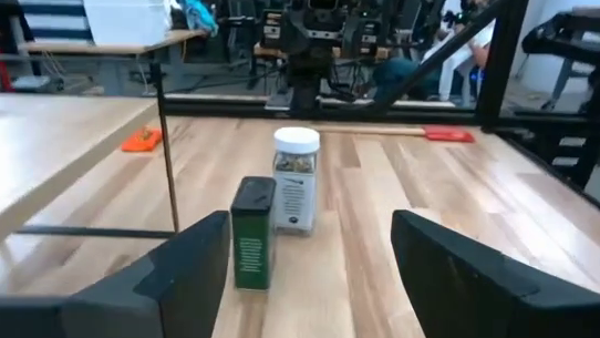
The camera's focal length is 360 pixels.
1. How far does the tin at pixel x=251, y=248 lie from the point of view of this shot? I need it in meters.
0.294
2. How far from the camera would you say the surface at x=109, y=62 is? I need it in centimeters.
244.3
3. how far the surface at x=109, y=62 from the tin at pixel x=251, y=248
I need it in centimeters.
264.2
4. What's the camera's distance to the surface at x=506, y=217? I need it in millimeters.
459
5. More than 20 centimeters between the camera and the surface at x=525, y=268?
No.
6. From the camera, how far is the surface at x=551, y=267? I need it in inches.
14.8
